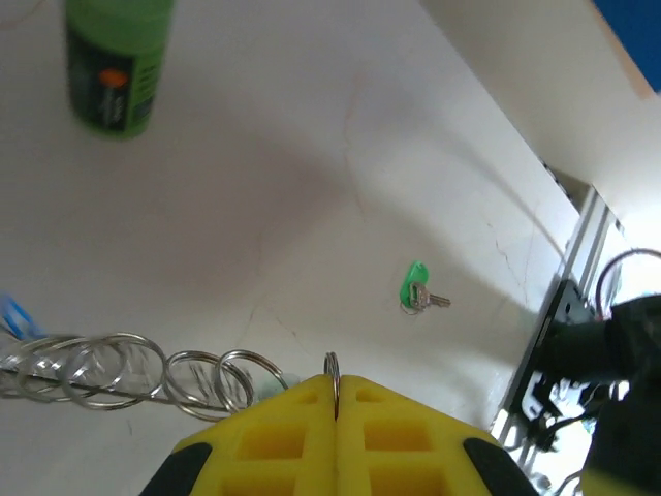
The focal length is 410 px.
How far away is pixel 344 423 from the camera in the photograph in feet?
0.23

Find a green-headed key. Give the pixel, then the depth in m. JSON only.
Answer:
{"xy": [416, 289], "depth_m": 0.366}

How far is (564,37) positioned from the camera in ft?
1.75

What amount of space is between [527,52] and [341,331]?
0.50 metres

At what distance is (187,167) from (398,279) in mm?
197

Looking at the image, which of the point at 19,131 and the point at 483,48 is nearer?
the point at 19,131

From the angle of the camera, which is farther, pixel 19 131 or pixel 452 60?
pixel 452 60

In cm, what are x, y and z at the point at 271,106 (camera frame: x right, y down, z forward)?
(-5.2, -12.1, 35.0)

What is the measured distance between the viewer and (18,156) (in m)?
0.24

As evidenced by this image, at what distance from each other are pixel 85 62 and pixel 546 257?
496 millimetres

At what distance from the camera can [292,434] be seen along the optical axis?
7.2 centimetres

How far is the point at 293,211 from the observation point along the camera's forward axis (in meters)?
0.33

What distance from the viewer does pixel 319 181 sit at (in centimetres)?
35.2

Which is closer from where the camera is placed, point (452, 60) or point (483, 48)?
point (452, 60)

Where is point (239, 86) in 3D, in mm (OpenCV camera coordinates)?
(-77, -135, 340)

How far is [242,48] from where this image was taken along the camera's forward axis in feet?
1.16

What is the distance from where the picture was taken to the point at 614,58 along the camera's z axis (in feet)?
1.70

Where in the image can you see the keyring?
[124,372]

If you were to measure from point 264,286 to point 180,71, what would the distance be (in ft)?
0.59
